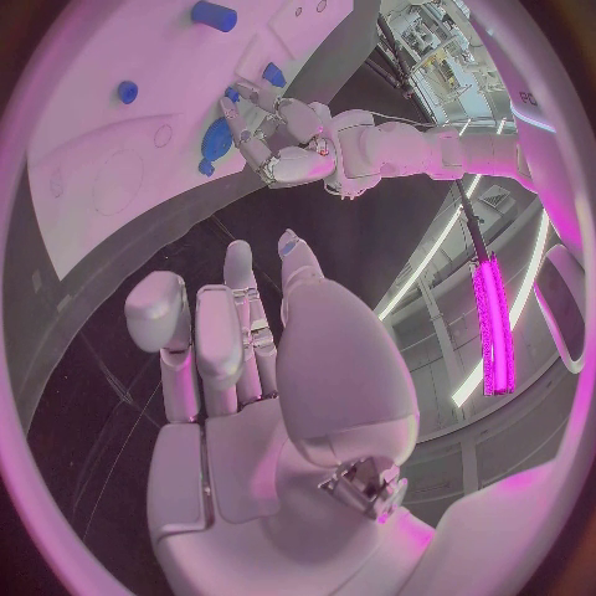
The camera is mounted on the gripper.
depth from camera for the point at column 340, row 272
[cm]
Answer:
124
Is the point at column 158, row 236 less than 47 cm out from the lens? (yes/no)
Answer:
yes
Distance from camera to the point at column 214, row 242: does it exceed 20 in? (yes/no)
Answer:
yes
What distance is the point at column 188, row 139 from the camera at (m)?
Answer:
0.15
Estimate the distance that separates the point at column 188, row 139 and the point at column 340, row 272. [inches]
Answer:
47
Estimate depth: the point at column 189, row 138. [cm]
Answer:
16
